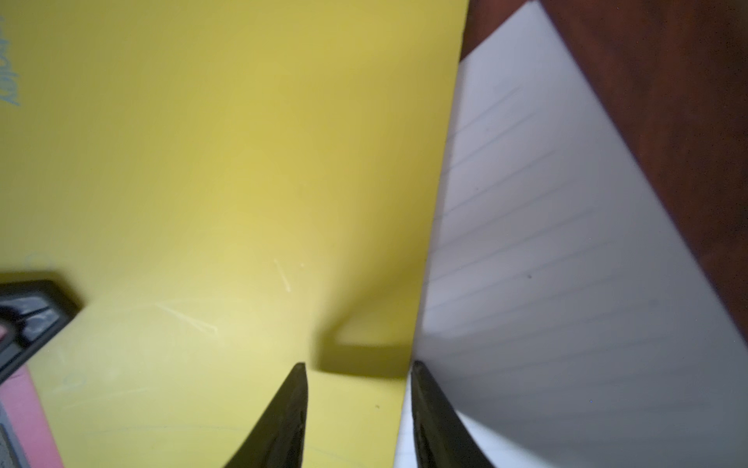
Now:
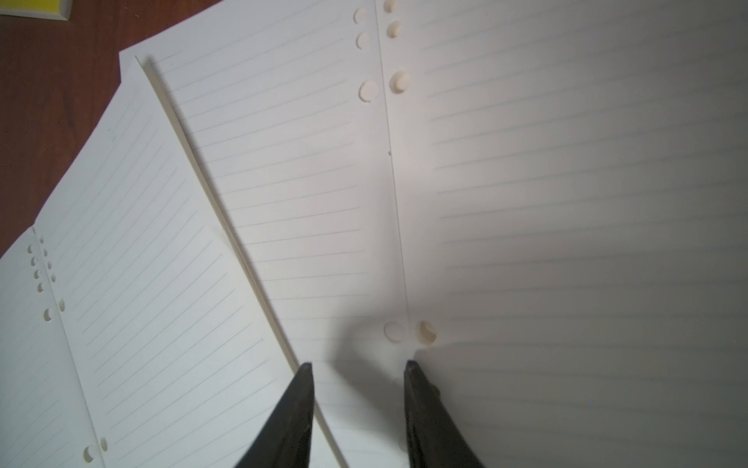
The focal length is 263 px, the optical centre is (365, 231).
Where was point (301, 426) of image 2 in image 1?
on the gripper
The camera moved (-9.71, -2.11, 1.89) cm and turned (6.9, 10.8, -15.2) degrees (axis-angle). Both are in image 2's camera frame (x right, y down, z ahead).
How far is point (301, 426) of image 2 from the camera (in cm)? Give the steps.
Match in image 1: it moves with the camera, so can't triangulate
Estimated depth ≈ 7.6 cm
